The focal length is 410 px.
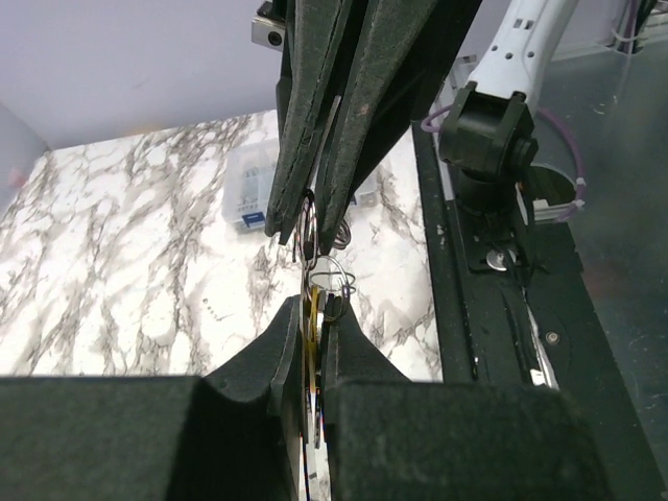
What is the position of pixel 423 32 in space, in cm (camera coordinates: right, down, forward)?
(2.8, -7.2, 13.1)

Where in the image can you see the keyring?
[332, 273]

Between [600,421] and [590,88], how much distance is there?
1.511ft

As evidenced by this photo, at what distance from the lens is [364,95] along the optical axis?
0.108 m

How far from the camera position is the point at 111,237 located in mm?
608

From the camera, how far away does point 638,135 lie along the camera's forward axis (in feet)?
1.663

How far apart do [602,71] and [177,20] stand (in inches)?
25.00

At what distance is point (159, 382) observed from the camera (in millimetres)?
33

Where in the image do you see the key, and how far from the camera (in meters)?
(311,323), 0.116 meters

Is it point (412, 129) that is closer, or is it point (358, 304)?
point (358, 304)

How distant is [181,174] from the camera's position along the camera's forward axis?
65.9cm

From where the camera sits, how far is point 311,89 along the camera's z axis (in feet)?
0.355

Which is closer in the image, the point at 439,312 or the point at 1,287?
the point at 439,312

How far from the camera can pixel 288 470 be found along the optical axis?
74mm

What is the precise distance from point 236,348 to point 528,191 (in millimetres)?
386

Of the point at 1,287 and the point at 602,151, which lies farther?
the point at 1,287

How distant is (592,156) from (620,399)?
302 mm

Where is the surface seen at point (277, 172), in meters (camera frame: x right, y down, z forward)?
(-0.016, -0.023, 0.112)

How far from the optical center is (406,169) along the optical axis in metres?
0.560
